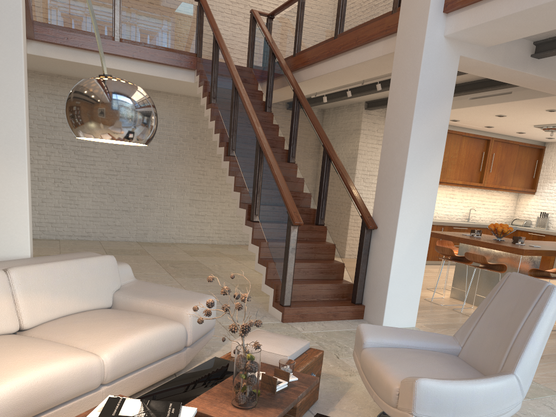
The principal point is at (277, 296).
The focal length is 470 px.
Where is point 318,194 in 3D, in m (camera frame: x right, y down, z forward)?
(0.52, -1.31, 6.05)

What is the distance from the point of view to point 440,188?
10.3m

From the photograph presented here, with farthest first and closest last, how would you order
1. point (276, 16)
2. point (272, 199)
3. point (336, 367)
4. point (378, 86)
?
1. point (276, 16)
2. point (378, 86)
3. point (272, 199)
4. point (336, 367)

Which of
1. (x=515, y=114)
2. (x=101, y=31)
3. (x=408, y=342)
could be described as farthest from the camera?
(x=515, y=114)

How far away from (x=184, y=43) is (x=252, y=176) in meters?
3.43

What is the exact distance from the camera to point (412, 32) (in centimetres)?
450

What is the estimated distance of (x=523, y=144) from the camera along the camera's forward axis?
34.0 feet

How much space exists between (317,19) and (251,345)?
616 cm

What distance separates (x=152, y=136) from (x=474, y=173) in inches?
384

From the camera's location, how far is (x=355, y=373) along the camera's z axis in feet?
12.2

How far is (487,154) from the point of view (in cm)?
1001

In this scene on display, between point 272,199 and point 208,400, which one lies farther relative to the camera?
point 272,199

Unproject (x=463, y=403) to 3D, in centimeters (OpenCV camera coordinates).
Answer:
(93, 53, 236)

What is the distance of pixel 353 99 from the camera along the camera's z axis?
8941mm

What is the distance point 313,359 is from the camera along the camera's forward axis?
2948 mm

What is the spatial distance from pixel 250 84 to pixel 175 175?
2484 mm

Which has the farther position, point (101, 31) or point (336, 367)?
point (101, 31)

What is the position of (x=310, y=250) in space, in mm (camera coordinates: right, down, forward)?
(387, -553, 5667)

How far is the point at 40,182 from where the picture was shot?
8478 mm

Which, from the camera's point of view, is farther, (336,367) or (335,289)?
(335,289)

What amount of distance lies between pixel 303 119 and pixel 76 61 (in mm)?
3577

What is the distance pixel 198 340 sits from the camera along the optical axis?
11.5 ft

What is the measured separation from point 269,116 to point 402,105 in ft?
10.4
